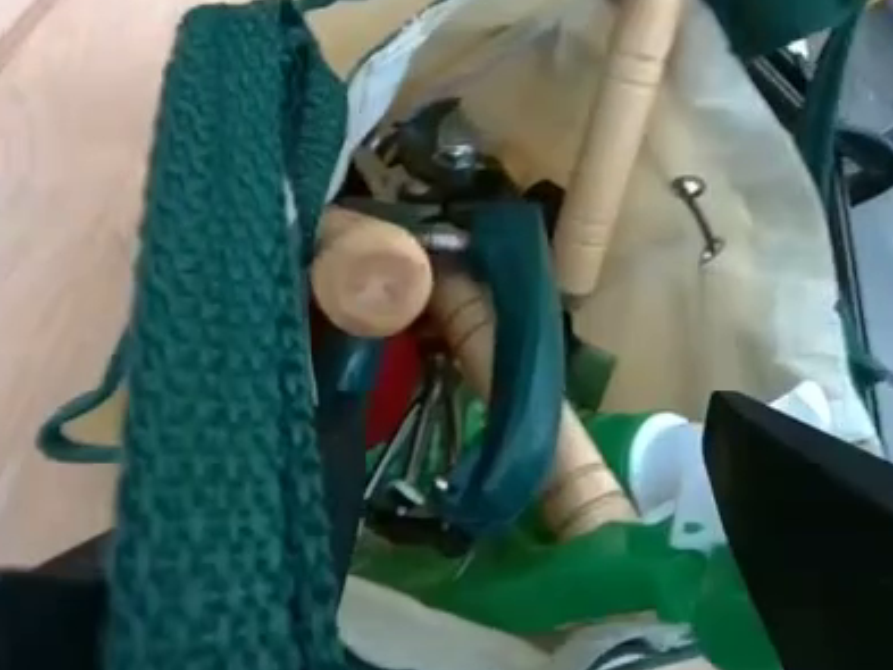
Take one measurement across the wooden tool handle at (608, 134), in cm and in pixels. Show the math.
Real size ≈ 1.6 cm
Opposite edges: (586, 128), (638, 143)
Size in the image = √((638 - 586)² + (143 - 128)²) = 54 px
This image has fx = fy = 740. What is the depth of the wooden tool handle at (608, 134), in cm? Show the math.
Distance = focal length · real size / size in the image = 740 · 1.6 / 54 = 21.9 cm
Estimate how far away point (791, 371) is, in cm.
18.8
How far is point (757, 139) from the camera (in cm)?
21.2
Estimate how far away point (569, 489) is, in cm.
14.9
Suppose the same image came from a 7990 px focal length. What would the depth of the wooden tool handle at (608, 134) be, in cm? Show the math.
Distance = focal length · real size / size in the image = 7990 · 1.6 / 54 = 236.7 cm
